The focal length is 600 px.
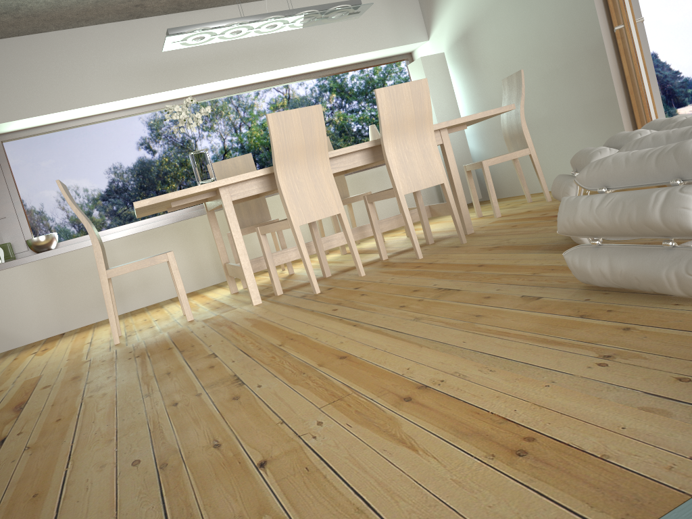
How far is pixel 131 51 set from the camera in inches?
207

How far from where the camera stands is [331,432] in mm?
1344

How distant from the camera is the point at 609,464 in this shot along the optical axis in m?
0.92

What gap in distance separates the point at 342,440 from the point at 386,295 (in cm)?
146

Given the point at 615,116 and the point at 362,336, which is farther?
the point at 615,116

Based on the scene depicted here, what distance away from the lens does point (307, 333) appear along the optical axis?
2410 mm

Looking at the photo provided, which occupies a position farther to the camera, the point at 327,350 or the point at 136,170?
the point at 136,170

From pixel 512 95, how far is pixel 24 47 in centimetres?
399

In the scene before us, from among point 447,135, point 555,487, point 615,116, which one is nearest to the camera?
point 555,487

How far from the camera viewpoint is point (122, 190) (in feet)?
18.4

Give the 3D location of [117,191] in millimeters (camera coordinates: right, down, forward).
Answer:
(-2134, -466, 5588)

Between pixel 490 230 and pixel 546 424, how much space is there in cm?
286

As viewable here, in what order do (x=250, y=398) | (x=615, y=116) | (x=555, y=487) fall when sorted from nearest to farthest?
(x=555, y=487) → (x=250, y=398) → (x=615, y=116)

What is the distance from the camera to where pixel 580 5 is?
4489 mm

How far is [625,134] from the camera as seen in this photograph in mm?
2554

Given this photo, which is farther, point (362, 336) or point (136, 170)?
point (136, 170)

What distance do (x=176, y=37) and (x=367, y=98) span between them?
3.05 m

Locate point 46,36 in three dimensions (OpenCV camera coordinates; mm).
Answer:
(-2501, -1712, 5010)

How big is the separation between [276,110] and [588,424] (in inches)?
217

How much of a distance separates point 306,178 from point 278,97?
3035 millimetres

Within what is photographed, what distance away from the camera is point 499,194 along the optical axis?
19.8ft

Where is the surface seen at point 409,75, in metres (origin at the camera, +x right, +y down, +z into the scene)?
(0.72, -1.87, 6.75)

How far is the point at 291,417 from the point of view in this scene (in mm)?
1508
